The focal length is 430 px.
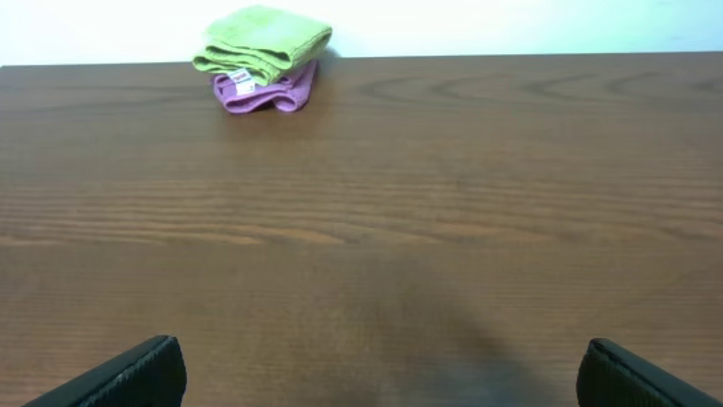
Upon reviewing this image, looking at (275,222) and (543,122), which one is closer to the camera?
(275,222)

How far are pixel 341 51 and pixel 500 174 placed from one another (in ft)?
1.073

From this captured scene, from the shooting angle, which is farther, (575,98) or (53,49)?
(53,49)

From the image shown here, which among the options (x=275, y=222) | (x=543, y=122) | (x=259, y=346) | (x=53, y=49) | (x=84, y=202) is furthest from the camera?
(x=53, y=49)

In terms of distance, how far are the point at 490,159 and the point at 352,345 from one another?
223 millimetres

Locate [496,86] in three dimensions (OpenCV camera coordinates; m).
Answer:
(0.161, -0.139, 0.506)

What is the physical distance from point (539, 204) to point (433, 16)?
0.335 meters

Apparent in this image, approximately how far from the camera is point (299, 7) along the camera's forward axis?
0.568 meters

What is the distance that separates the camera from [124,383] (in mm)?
76

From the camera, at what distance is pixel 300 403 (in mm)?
235

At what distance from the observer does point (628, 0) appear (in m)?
0.538

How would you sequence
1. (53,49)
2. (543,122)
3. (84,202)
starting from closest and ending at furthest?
(84,202), (543,122), (53,49)

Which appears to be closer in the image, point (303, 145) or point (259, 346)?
point (259, 346)

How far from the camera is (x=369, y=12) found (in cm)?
56.7

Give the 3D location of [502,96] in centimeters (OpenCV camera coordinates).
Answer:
(16.2, -12.3, 48.8)

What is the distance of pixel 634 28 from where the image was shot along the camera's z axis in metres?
0.558

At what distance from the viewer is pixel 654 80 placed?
501mm

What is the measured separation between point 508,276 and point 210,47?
381mm

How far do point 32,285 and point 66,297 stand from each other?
0.033 meters

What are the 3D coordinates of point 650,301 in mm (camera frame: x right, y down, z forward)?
(188, 64, 269)

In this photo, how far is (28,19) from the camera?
0.600m

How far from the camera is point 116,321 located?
0.284 meters

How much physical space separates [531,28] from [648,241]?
36.8 cm
